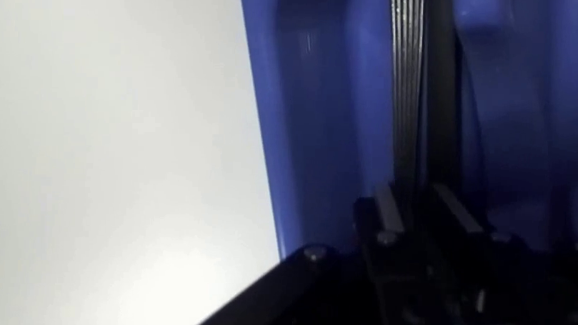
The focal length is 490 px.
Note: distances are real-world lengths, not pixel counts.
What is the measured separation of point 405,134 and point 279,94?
0.049 meters

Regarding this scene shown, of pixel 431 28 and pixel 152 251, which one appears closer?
pixel 431 28

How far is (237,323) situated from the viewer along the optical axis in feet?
0.328

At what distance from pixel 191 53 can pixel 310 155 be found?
9.5 cm

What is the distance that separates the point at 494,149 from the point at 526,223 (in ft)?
0.089

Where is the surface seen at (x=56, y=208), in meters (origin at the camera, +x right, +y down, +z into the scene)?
(-0.159, 0.031, 0.347)

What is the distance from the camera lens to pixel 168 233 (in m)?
0.281

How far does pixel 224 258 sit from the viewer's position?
0.260m

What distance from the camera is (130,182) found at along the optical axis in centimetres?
28.9

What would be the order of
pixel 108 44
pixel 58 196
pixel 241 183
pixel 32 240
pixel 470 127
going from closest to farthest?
pixel 470 127 < pixel 241 183 < pixel 108 44 < pixel 58 196 < pixel 32 240

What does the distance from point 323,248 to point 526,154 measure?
73 mm

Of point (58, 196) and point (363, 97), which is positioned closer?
point (363, 97)

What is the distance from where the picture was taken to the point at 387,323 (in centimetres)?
8.9

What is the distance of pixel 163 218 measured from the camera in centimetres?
28.0

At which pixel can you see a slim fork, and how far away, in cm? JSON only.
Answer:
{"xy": [407, 34], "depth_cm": 16.5}

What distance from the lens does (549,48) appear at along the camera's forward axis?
14.0cm

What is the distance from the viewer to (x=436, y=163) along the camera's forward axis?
0.170 meters

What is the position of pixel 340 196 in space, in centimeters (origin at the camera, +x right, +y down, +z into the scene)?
(2.0, 1.3, 18.3)
